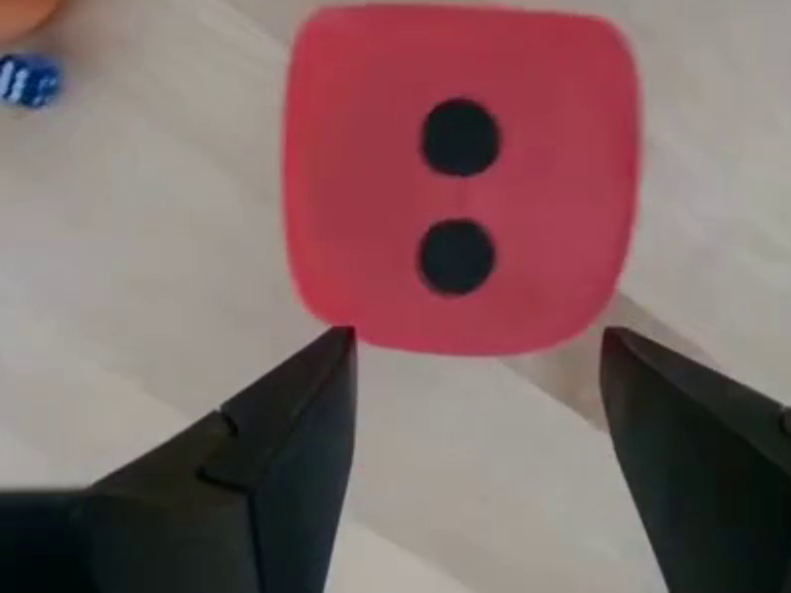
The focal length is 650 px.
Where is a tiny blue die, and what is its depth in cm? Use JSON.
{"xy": [28, 80], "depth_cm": 20.6}
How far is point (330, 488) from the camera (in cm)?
8.8
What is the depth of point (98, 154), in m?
0.221
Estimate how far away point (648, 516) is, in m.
0.088
